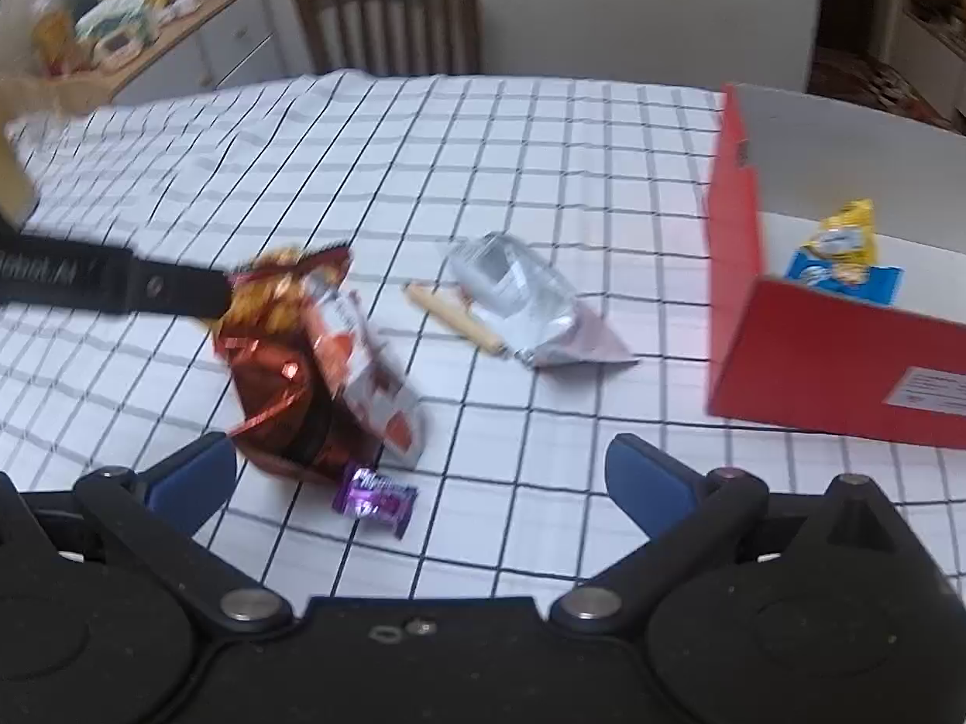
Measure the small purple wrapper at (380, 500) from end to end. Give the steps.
Real size ≈ 3.8 cm
Endpoints: (341, 484), (411, 514)
Size in the image = √((411 − 341)² + (514 − 484)²) = 76 px
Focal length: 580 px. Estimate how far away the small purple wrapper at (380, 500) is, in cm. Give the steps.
Depth = focal length × real size ÷ size in the image = 580 × 3.8 ÷ 76 = 29.0 cm
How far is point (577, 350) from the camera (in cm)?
30.9
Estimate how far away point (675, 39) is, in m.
1.106
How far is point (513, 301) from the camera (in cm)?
35.8
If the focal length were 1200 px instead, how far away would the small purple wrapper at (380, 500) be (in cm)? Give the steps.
Depth = focal length × real size ÷ size in the image = 1200 × 3.8 ÷ 76 = 60.0 cm
